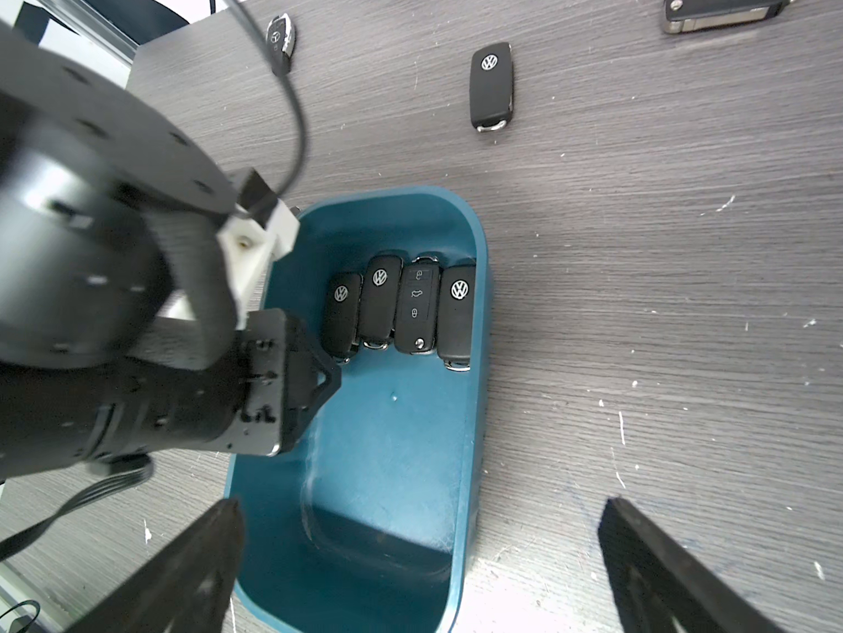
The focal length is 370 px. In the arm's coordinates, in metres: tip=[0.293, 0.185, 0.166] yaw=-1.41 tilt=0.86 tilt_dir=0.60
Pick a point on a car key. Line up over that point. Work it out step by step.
Car key: at (384, 268)
Spot straight below the gripper: (548, 462)
Gap right in the picture ≈ -0.104 m
Gap up in the picture ≈ 0.126 m
Picture right, in the arm's axes = (cos(yaw), sin(yaw)) = (cos(-1.41), sin(-1.41)) = (0.160, -0.987)
Picture up, in the arm's axes = (-sin(yaw), cos(yaw)) = (0.987, 0.160)
Move = gap right × picture right + gap up × picture up = -0.104 × (0.160, -0.987) + 0.126 × (0.987, 0.160) = (0.108, 0.123) m
Target = tip + move = (0.293, 0.185) + (0.108, 0.123) = (0.401, 0.308) m
Distance to move = √(0.108² + 0.123²) = 0.164 m
Lined up before moving (within 0.02 m)? 0.164 ≥ 0.02, so no
